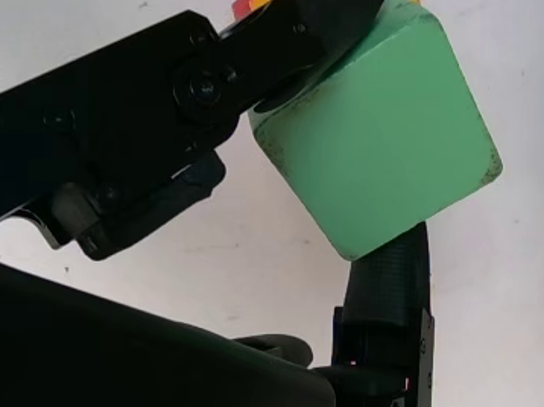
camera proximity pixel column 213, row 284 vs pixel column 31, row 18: Pixel column 31, row 18
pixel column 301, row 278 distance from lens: 33.4 centimetres
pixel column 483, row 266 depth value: 34.2 centimetres
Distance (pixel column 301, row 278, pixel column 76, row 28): 17.1 centimetres
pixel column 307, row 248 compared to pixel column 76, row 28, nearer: Pixel column 76, row 28
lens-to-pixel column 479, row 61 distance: 28.4 centimetres
